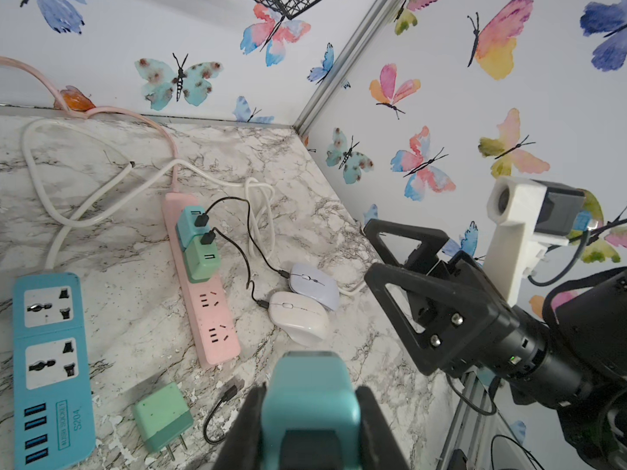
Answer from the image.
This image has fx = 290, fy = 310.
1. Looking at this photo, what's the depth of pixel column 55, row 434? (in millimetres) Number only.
225
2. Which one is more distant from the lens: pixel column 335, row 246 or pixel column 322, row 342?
pixel column 335, row 246
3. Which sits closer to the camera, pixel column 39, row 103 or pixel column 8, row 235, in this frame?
pixel column 8, row 235
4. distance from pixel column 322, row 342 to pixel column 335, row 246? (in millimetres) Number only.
210
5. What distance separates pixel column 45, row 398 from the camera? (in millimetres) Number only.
232
